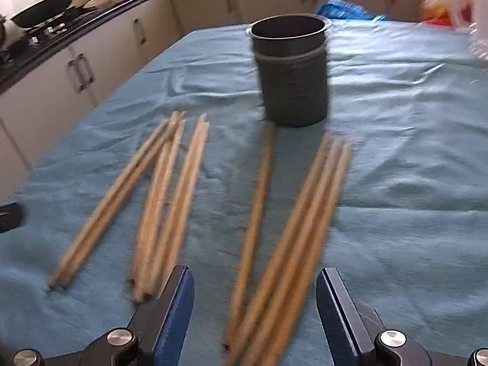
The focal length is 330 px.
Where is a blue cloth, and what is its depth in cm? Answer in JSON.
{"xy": [420, 194], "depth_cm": 24.3}
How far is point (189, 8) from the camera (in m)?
1.544
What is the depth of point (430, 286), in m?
0.185
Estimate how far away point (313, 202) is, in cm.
25.3
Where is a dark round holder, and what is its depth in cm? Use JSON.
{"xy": [293, 70], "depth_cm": 29.3}
